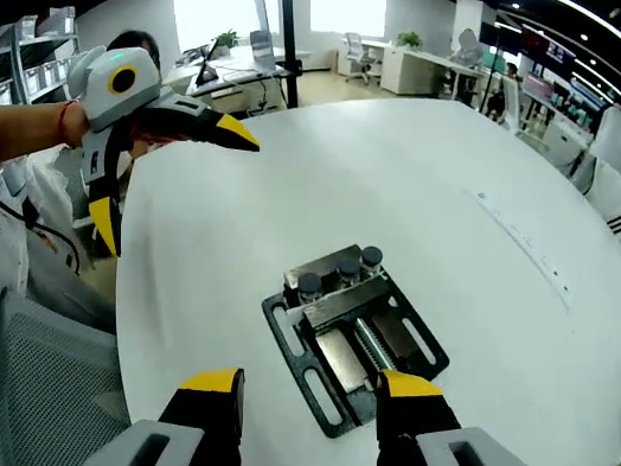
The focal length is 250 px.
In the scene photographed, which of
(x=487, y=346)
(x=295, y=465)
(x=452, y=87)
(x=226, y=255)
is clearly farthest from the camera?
(x=452, y=87)

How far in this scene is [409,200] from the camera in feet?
1.17

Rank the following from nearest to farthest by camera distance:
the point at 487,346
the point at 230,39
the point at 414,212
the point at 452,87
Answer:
1. the point at 487,346
2. the point at 414,212
3. the point at 230,39
4. the point at 452,87

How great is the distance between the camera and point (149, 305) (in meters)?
0.24

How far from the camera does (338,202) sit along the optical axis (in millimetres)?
353

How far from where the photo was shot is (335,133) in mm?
510

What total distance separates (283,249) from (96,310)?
0.31 metres

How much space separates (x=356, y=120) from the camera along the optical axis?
22.19 inches

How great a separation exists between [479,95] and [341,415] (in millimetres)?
3826

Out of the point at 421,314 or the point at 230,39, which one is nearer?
the point at 421,314

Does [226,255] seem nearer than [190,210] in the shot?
Yes

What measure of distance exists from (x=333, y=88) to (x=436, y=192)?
11.094ft

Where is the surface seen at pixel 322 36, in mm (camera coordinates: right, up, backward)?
(253, 3569, -3503)

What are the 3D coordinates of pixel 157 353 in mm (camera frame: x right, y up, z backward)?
(-161, -124, -204)

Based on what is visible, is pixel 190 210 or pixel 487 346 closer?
pixel 487 346

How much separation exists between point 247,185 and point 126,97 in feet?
0.81

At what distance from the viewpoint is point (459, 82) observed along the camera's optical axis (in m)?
2.43

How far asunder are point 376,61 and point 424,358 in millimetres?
4223

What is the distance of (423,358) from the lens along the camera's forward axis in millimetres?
182

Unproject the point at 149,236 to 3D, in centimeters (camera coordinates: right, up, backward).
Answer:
(-23.7, -0.2, -31.6)

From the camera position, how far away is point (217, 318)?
0.773ft

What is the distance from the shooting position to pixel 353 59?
3.22m

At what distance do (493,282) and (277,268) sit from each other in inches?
10.84
